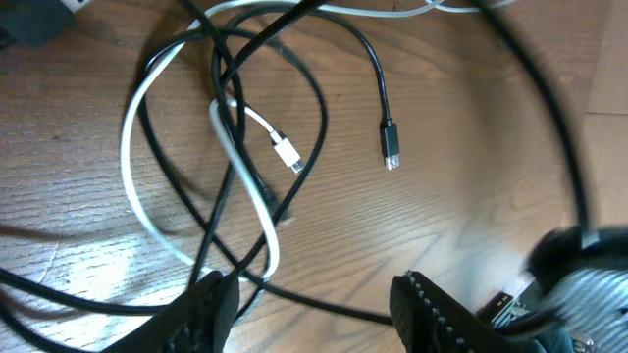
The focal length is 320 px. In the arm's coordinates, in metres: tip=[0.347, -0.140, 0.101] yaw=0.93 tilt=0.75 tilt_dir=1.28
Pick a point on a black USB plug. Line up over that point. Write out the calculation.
Black USB plug: pixel (389, 135)
Where the gripper would land: (182, 202)
Gap right in the image ≈ 0.175 m
Gap up in the image ≈ 0.028 m
Image right, in the arm's axes = (cos(yaw), sin(yaw)) = (cos(0.93), sin(0.93)) = (0.598, 0.802)
Image up, in the arm's axes = (-sin(yaw), cos(yaw)) = (-0.802, 0.598)
Move = gap right · image right + gap up · image up = 0.175 · (0.598, 0.802) + 0.028 · (-0.802, 0.598) = (0.082, 0.157) m
New position = tip + move = (0.347, -0.140) + (0.082, 0.157) = (0.429, 0.017) m
Distance to move = √(0.082² + 0.157²) = 0.177 m
Lined up to begin with (within 0.02 m)? 0.177 ≥ 0.02, so no
